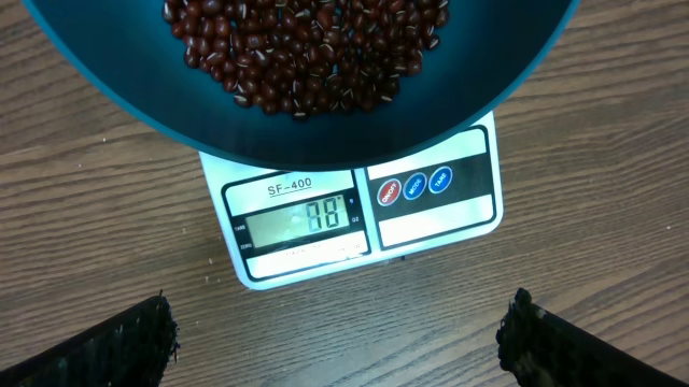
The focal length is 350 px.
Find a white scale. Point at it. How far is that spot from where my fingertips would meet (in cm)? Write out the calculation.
Where the fingertips would meet: pixel (342, 318), depth ≈ 9.5 cm
White scale: pixel (314, 224), depth ≈ 18.7 cm
Forward = object depth - fingertip depth = 18.7 - 9.5 = 9.2 cm
Right of the fingertips ≈ -1.6 cm
Down from the fingertips ≈ -1.8 cm
Distance = √(forward² + right² + down²) = √(9.2² + (-1.6)² + (-1.8)²) = 9.5 cm
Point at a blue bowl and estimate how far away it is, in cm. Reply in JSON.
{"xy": [111, 36], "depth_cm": 11.1}
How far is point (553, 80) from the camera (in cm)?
20.7
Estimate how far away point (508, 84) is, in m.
0.10
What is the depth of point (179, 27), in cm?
14.0
